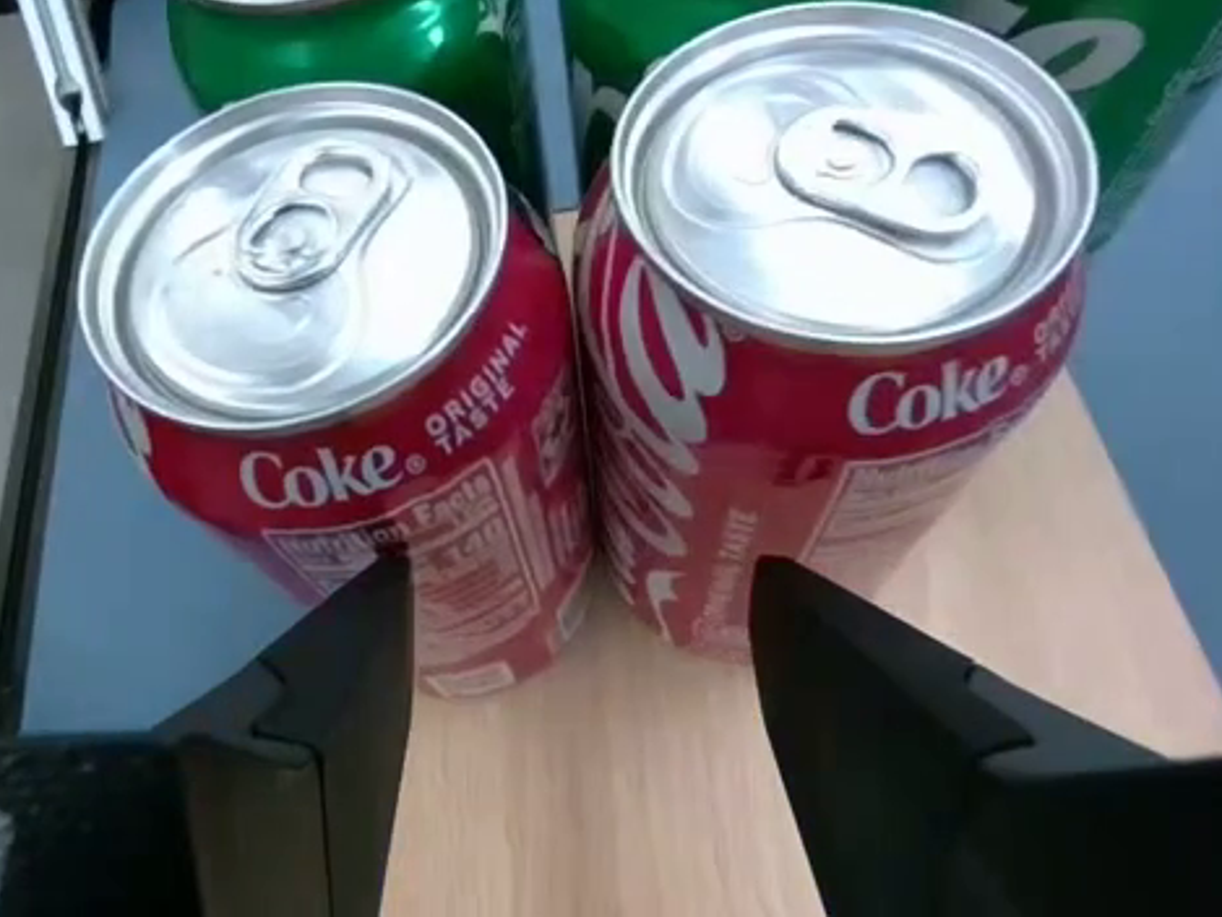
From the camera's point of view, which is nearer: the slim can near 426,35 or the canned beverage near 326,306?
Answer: The canned beverage is nearer the lens.
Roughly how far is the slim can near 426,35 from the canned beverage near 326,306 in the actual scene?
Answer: About 6.0cm.
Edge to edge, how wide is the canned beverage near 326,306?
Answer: Approximately 5.4cm.
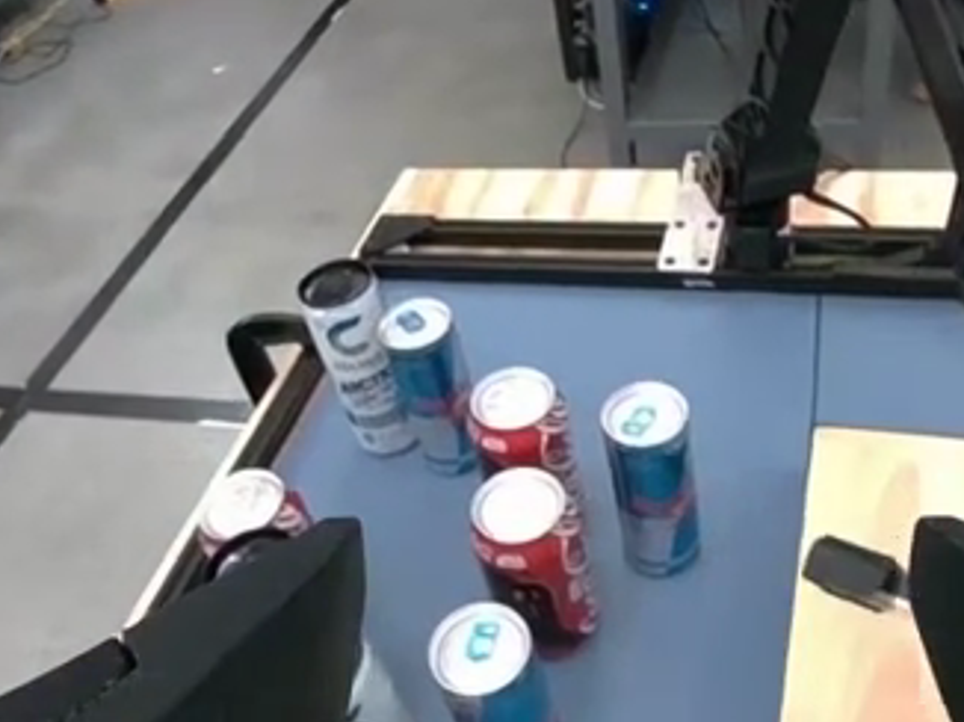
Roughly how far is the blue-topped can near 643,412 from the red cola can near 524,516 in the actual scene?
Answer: About 9.6cm.
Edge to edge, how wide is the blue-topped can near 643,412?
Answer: Approximately 4.9cm.
